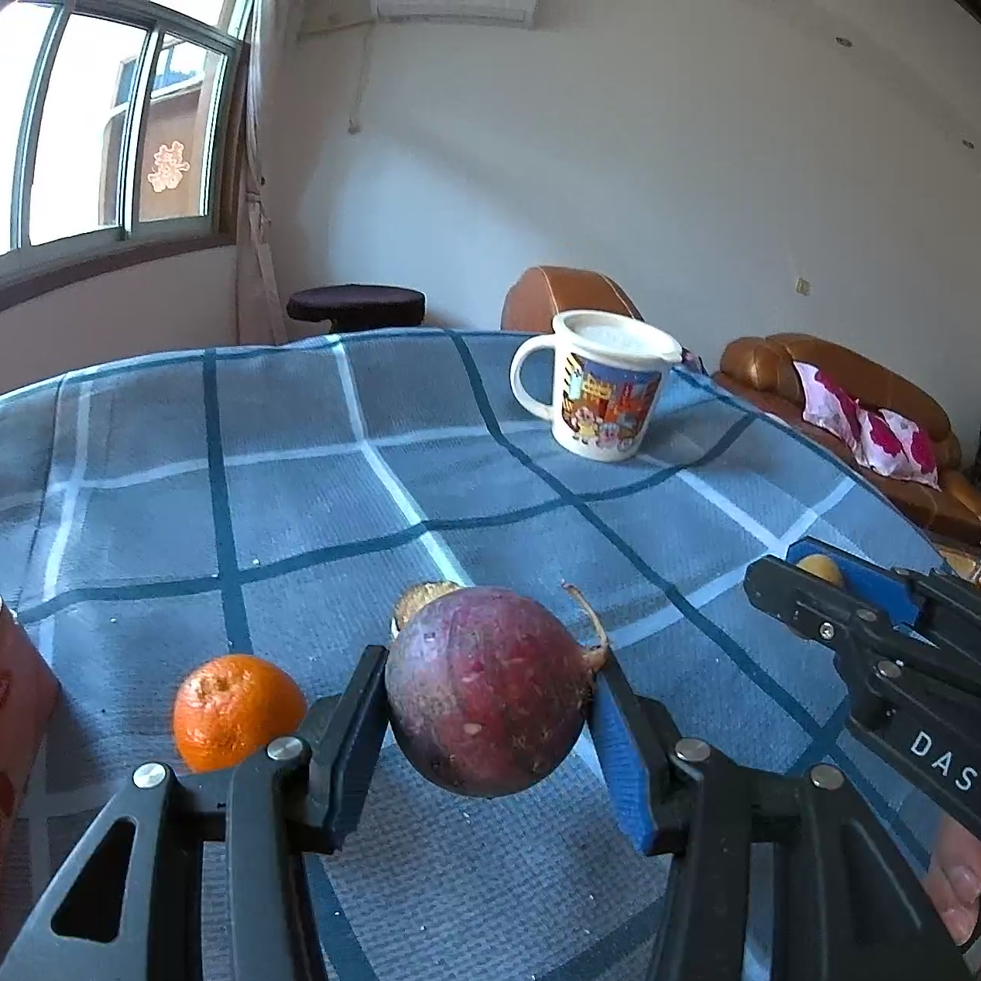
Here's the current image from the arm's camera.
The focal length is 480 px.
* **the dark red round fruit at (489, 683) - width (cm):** 4.4
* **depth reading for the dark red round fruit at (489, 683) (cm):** 9.1
